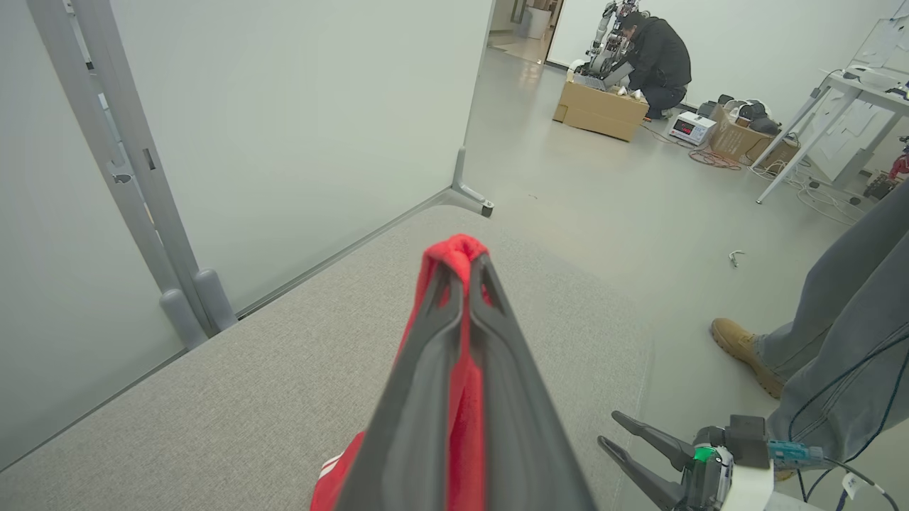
[INFO] the cardboard box maximum length: 60 cm
[INFO] range the person to the pale partition panel: 337 cm
[INFO] camera-to-tan boot distance: 103 cm
